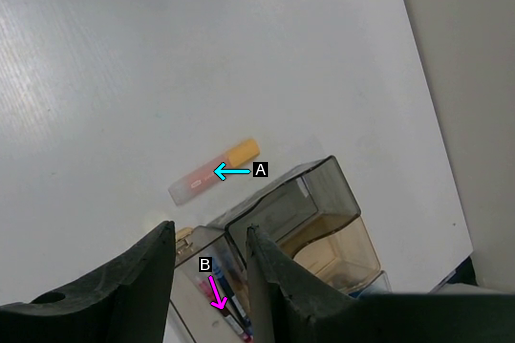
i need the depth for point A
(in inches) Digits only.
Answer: 16.4
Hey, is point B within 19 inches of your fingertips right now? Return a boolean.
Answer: True
